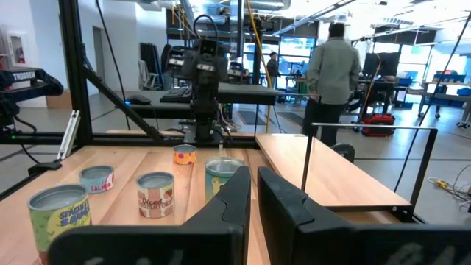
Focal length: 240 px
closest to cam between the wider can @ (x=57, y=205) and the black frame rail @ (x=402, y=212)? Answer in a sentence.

Comparing the wider can @ (x=57, y=205) with the black frame rail @ (x=402, y=212), the nearer to the camera is the wider can.

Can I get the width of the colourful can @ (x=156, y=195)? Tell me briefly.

The colourful can @ (x=156, y=195) has a width of 5.6 centimeters.

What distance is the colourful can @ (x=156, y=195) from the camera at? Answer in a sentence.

Relative to the camera, the colourful can @ (x=156, y=195) sits at a depth of 39.2 centimeters.

